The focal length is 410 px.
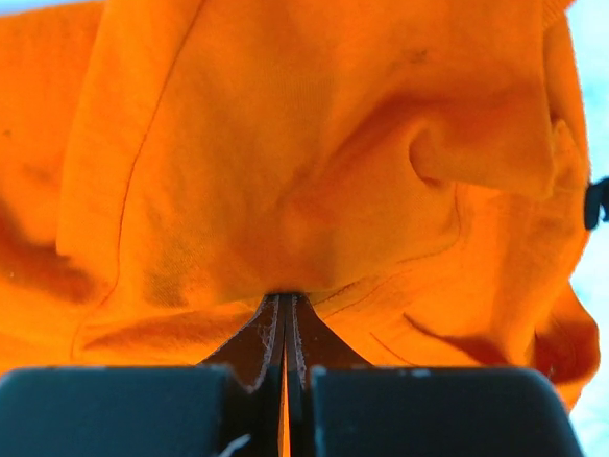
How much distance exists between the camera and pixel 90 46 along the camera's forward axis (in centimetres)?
11.1

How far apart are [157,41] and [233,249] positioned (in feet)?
0.210

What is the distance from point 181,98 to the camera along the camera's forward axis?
11.7 centimetres

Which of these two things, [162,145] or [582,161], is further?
[582,161]

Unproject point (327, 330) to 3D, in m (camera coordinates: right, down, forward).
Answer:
(0.006, 0.025, 0.099)

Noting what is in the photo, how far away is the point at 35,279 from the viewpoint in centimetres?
12.6

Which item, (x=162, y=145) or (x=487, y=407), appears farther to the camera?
(x=162, y=145)

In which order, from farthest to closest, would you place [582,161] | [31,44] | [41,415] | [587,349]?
[587,349] → [582,161] → [31,44] → [41,415]

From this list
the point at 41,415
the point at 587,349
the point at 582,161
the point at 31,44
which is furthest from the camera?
the point at 587,349

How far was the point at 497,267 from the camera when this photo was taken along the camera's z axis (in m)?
0.153

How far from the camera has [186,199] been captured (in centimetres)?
12.5

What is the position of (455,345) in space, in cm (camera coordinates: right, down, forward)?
(5.9, 4.6, 16.2)

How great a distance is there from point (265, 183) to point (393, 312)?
0.069 meters

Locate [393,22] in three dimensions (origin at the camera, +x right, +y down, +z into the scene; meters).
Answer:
(0.026, -0.059, 0.118)

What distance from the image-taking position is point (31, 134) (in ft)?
0.381

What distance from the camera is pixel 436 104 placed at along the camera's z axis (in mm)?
127

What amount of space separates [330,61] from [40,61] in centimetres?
8.1

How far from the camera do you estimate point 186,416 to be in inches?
1.23

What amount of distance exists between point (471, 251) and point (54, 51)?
0.482 feet

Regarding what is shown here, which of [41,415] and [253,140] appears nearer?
[41,415]

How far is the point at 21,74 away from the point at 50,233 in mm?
47

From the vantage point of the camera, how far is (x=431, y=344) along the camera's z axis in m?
0.161

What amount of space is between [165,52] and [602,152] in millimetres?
156
